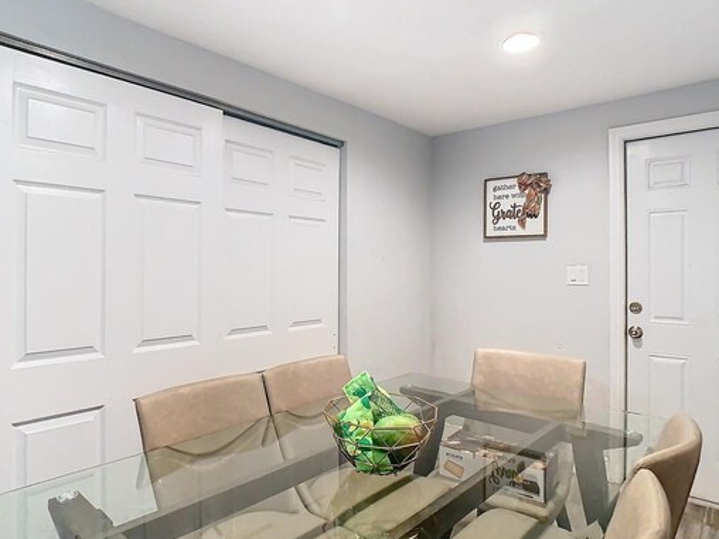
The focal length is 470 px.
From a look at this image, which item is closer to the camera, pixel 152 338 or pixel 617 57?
pixel 152 338

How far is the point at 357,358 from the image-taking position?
2873mm

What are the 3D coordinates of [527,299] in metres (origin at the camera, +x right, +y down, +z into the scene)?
(1.09, 0.20, 3.15)

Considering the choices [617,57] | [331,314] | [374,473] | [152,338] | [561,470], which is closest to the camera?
[374,473]

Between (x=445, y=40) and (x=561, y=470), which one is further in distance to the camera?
(x=445, y=40)

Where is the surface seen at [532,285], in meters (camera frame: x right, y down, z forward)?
(1.12, 0.10, 3.13)

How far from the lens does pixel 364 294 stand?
2933mm

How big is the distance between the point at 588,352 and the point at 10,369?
292cm

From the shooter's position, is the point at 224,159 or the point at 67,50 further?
the point at 224,159

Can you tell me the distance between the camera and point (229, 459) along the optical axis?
1.51m

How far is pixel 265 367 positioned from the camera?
2330 mm

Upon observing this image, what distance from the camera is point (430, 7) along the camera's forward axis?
70.5 inches

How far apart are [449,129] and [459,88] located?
0.78 m

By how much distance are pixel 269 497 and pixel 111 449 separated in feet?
2.66

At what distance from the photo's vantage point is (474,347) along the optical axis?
3329 mm

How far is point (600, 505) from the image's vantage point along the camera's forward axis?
4.70ft

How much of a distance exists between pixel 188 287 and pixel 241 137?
2.58 feet

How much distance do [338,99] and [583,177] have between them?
1.56 metres

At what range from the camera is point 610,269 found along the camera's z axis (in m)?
2.85

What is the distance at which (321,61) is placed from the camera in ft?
7.28

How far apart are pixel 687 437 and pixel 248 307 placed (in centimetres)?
174

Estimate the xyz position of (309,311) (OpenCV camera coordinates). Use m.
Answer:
(-0.29, 0.24, 2.60)

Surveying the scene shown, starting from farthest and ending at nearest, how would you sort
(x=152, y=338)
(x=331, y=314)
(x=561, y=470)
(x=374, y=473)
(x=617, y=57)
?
(x=331, y=314), (x=617, y=57), (x=152, y=338), (x=561, y=470), (x=374, y=473)
